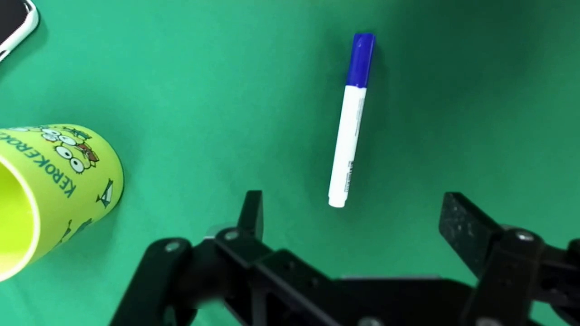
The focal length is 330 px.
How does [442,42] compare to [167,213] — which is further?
[167,213]

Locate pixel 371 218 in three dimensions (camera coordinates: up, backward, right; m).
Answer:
(-0.045, -0.279, 0.067)

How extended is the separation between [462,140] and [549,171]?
77 mm

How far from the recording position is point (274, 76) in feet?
0.836

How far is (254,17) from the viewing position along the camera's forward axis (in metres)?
0.246

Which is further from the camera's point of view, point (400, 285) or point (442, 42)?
point (442, 42)

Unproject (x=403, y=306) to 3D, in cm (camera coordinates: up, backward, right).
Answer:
(-3.7, -8.6, 2.9)

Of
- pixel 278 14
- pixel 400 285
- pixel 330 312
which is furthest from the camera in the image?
pixel 278 14

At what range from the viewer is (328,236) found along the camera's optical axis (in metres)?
0.282

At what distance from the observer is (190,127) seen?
263mm

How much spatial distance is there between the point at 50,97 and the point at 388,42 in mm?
263

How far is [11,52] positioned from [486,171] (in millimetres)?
381

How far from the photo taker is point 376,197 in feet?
0.901

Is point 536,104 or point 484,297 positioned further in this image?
point 536,104

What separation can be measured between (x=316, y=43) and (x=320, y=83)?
0.029 meters

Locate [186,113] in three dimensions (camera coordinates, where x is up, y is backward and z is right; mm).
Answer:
(40, -261, -82)

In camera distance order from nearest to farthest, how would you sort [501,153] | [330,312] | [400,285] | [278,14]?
1. [330,312]
2. [400,285]
3. [278,14]
4. [501,153]

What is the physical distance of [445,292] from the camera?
91 mm

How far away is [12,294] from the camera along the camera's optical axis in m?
0.294

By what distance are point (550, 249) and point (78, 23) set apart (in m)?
0.312

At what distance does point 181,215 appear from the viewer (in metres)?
0.279

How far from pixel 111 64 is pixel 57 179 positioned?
101mm

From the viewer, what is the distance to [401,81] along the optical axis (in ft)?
0.836
